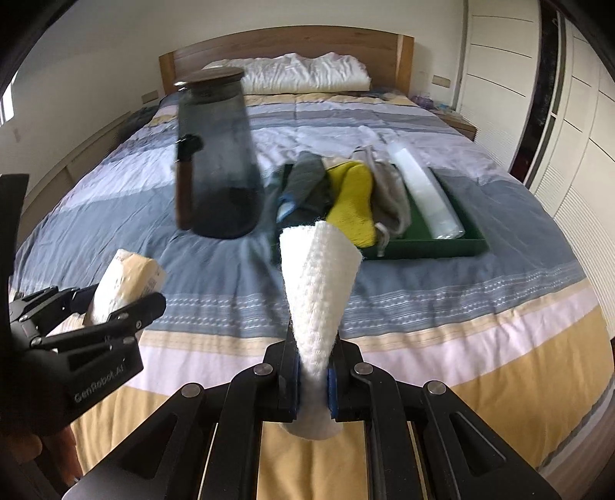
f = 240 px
Identify whichever of the point at column 280, row 396 and the point at column 158, row 240 lies farther from the camera. the point at column 158, row 240
Identify whichever of the point at column 406, row 248 and the point at column 384, row 385 lies farther from the camera. the point at column 406, row 248
Identify whichever of the point at column 309, row 75 and the point at column 311, row 456 lies farther from the camera. the point at column 309, row 75
distance the point at column 166, row 334 and the point at column 311, row 456 about 0.202 meters
Estimate the true distance between the point at column 309, row 75 and the point at column 158, row 240. about 1.142 meters
How far would I have to move to get from the point at column 384, row 385 to the point at column 280, row 396 in a straight line? about 0.034 meters
camera to the point at column 166, row 334 distance pls about 0.230 meters
